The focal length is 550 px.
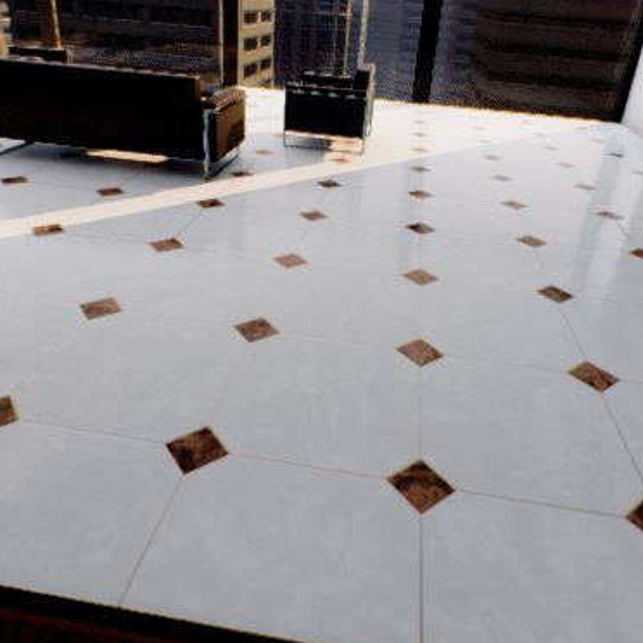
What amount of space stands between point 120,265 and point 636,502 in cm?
258

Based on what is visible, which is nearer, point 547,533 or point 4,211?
point 547,533

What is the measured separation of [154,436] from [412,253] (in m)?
1.99

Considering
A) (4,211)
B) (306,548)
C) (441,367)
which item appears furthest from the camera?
(4,211)

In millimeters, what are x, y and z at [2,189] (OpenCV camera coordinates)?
(-2256, -956, 3901)

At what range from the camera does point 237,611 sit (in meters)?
1.51

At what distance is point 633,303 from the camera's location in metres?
3.01

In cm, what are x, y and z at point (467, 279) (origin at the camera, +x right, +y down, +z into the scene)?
(84, -26, 314)

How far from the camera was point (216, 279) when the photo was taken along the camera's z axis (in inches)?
117

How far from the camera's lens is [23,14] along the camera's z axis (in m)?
63.8

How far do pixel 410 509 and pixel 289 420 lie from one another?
21.1 inches

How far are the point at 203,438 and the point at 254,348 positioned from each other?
1.82ft

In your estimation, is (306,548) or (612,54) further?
(612,54)

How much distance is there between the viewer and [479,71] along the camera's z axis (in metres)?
65.1

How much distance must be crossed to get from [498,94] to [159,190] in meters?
63.0

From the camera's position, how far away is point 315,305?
2796 mm

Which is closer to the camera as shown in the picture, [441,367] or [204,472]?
[204,472]

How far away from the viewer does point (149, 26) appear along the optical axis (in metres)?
62.2

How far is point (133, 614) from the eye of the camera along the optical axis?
58.2 inches

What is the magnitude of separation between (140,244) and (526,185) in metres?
3.36

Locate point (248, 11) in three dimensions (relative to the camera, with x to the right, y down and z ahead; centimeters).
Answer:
(-990, -4196, 6987)

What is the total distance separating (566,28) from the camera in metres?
53.6

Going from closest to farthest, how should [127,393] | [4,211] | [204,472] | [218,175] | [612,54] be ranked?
[204,472] → [127,393] → [4,211] → [218,175] → [612,54]
